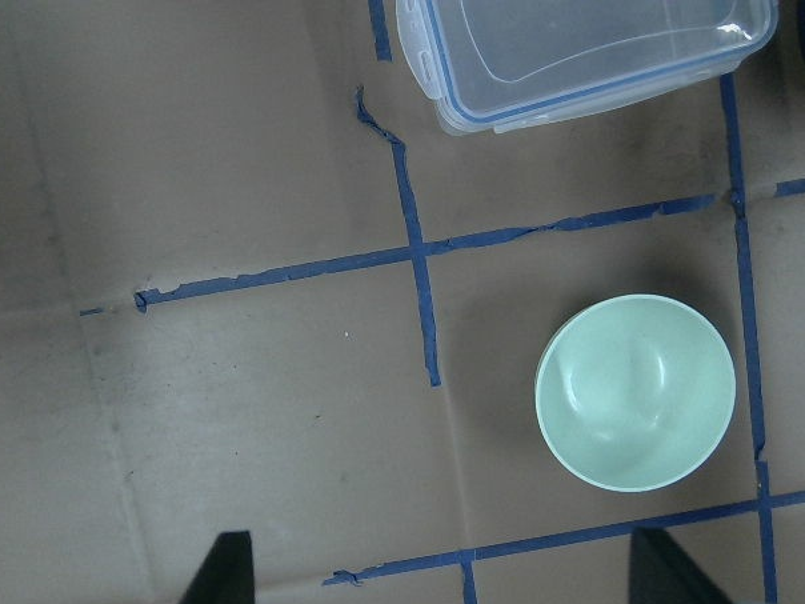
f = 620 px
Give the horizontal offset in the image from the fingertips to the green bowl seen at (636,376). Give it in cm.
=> Right by 16.9 cm.
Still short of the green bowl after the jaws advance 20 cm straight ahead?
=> Yes.
